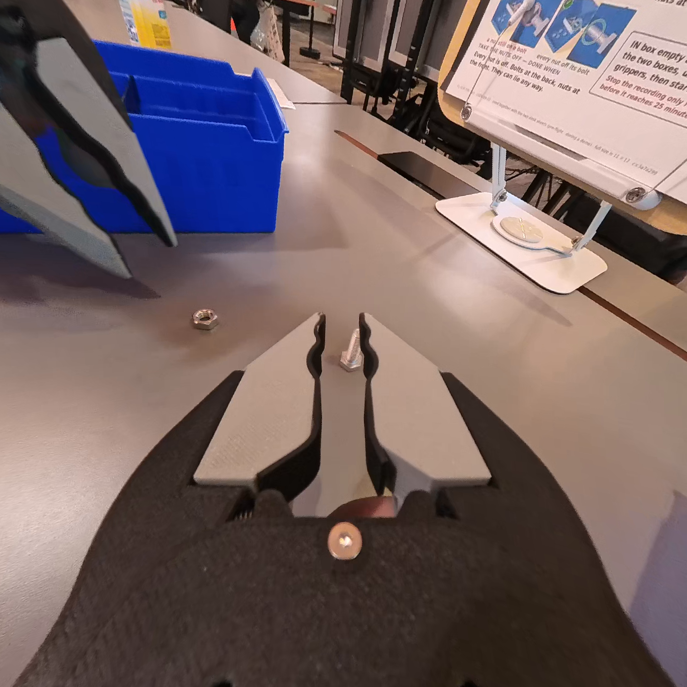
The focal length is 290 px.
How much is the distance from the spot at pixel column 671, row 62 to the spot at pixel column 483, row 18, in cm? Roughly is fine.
About 18 centimeters.
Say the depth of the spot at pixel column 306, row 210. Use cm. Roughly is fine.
About 37 centimeters.
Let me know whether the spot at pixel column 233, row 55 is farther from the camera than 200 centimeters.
No.
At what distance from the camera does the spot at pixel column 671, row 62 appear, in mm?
About 223 millimeters.
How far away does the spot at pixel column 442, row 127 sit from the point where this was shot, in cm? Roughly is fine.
About 195 centimeters.
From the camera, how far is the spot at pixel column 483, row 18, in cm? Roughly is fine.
About 30 centimeters.
